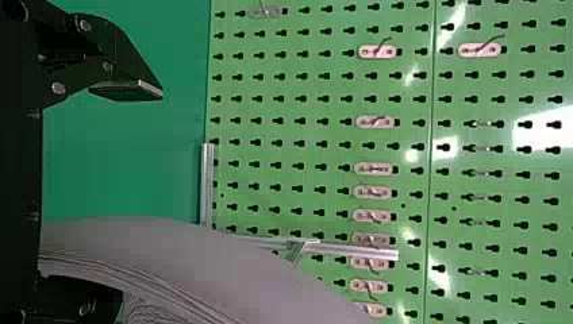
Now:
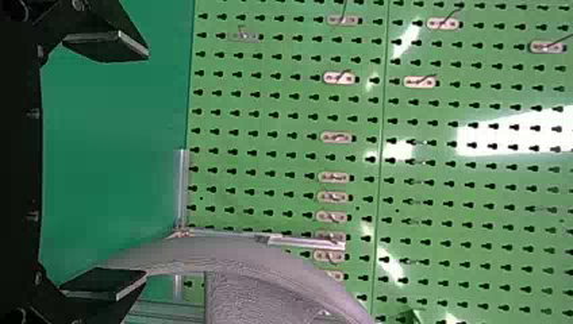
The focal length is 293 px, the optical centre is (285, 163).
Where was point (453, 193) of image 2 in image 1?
[529, 187]
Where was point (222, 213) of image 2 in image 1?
[245, 212]
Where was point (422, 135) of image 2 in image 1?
[484, 115]
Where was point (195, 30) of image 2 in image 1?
[212, 10]
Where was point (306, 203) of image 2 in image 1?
[340, 199]
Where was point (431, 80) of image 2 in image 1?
[495, 46]
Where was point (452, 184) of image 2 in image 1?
[527, 175]
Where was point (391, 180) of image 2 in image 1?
[444, 171]
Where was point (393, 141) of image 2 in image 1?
[447, 123]
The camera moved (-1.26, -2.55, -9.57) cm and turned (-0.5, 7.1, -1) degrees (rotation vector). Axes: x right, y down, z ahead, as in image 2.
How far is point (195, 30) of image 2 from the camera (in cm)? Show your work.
Match in image 1: (212, 10)
Lens distortion: small
Corrected for the turn = (212, 10) rotated by (0.5, -7.1, 1) degrees = (174, -1)
Parallax in y = -1 − 30 = -31 px
Pixels from centre = -1 − 163 = -164 px
Depth = (focal length × move down − pixels from centre × move ahead) / parallax = (293 × (-2.55) − (-164) × (-9.57)) / (-31) = (-747.15 − 1569.48) / (-31) = -2316.63 / (-31) = 74.7 cm
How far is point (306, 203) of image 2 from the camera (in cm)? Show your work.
Match in image 1: (340, 199)
Lens distortion: small
Corrected for the turn = (340, 199) rotated by (0.5, -7.1, 1) degrees = (302, 197)
Parallax in y = 197 − 203 = -6 px, too small to triangulate
Depth ≈ 72.3 cm
